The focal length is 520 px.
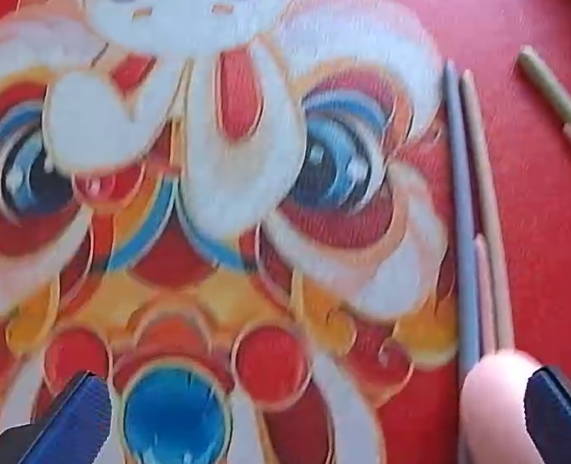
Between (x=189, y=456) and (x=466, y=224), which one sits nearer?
(x=189, y=456)

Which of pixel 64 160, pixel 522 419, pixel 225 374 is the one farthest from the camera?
pixel 64 160

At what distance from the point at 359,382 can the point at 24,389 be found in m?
0.113

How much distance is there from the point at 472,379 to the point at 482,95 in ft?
0.392

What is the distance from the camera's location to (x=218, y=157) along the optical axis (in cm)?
18.6

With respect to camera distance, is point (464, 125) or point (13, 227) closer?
point (13, 227)

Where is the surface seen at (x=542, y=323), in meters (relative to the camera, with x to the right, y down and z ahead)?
(0.094, 0.034, 0.170)

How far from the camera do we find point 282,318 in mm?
167

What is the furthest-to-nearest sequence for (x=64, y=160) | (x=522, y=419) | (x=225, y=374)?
(x=64, y=160) > (x=225, y=374) > (x=522, y=419)

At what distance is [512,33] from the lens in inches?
8.57

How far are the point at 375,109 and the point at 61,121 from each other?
4.92 inches

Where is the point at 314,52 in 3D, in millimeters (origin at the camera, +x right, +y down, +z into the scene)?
(12, -74, 205)

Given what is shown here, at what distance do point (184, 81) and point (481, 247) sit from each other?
13.0 centimetres

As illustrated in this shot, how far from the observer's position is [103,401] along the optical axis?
115 millimetres

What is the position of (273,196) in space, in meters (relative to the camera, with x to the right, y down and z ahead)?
(-0.004, -0.012, 0.181)

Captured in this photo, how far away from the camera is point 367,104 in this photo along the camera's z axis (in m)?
0.197

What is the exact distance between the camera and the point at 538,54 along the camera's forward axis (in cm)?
21.4

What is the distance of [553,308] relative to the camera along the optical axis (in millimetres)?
172

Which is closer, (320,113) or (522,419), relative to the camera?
(522,419)

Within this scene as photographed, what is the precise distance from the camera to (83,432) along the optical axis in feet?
0.335

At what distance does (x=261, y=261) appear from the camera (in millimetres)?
173

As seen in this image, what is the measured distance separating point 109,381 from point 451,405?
11.3cm

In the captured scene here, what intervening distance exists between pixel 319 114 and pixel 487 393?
4.63 inches
